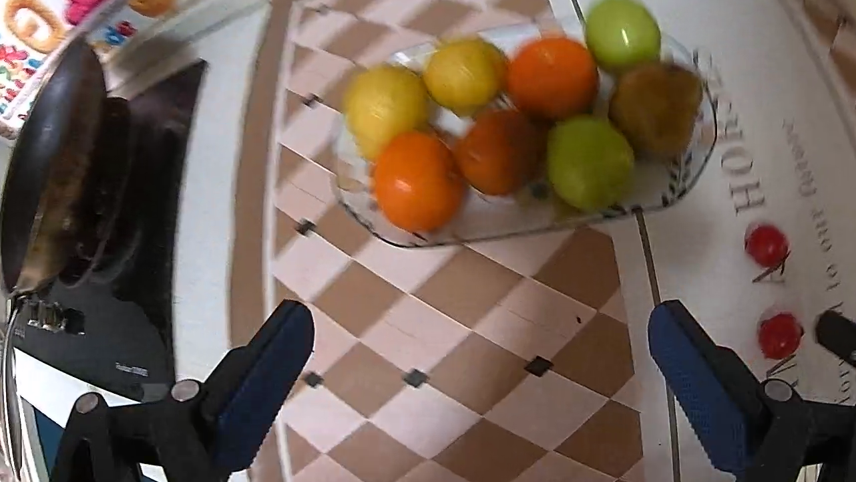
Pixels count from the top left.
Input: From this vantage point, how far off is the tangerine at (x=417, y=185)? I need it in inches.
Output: I'd say 9.3 inches.
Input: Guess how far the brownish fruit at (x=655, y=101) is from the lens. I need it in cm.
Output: 22.1 centimeters.
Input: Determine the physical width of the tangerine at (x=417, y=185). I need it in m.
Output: I'd put it at 0.053 meters.
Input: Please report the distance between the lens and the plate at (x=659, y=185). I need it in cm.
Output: Approximately 25.1 centimeters.
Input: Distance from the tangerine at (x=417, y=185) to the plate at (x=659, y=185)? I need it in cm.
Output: About 15.5 centimeters apart.
